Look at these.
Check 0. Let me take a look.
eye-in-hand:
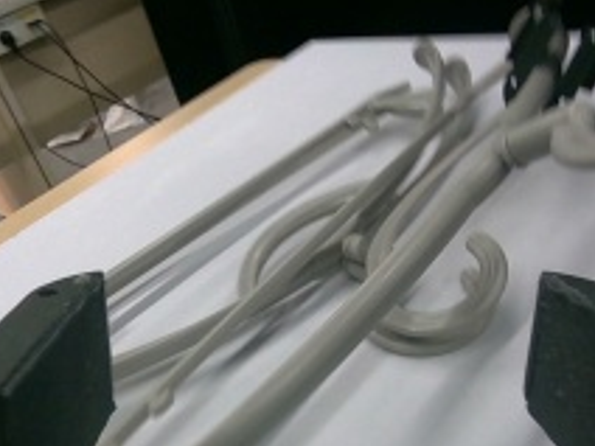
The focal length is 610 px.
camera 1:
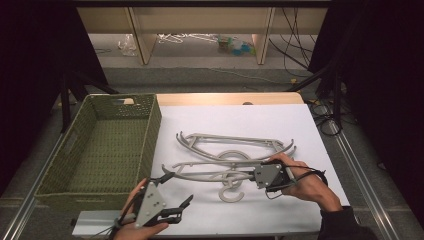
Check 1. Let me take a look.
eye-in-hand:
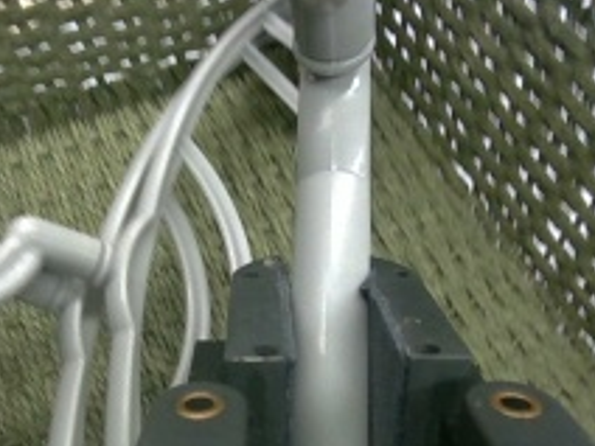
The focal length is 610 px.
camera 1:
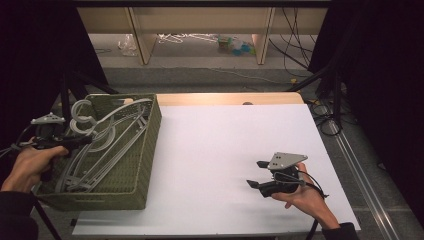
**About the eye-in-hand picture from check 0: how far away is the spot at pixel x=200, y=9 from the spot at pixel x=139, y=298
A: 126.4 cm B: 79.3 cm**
A: 126.4 cm

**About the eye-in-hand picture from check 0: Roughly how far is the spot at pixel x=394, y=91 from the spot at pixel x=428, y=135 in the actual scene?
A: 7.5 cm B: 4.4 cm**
A: 7.5 cm

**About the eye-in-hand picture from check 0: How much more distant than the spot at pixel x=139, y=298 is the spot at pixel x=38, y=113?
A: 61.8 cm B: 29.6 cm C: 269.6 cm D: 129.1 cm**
D: 129.1 cm

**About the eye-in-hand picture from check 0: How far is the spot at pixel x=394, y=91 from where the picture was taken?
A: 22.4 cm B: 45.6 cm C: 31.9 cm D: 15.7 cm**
B: 45.6 cm

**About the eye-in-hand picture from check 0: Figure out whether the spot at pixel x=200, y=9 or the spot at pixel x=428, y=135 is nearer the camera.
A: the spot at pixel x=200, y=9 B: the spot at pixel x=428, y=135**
B: the spot at pixel x=428, y=135

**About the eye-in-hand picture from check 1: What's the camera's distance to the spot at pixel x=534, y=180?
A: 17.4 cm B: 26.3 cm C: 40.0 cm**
B: 26.3 cm

